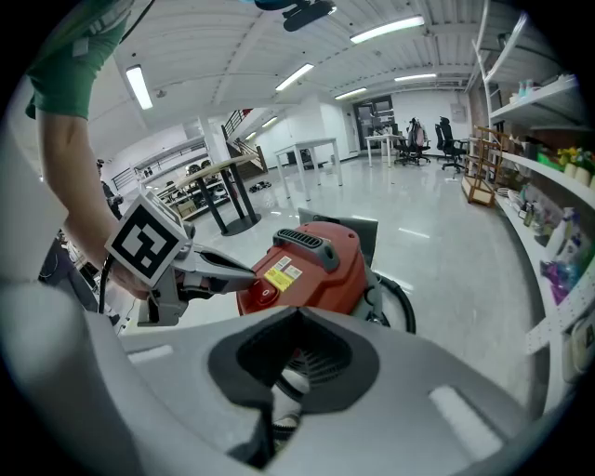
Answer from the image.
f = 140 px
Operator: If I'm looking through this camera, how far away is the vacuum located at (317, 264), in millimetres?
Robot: Roughly 224 millimetres
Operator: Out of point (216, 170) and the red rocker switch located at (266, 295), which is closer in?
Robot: The red rocker switch located at (266, 295)
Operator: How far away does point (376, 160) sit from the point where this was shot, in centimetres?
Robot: Roughly 399.3 centimetres
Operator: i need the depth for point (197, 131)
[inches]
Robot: Roughly 235.5 inches
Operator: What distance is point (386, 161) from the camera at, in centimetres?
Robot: Roughly 351.0 centimetres
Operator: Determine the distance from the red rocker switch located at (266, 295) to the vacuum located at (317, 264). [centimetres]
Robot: Roughly 9.4 centimetres
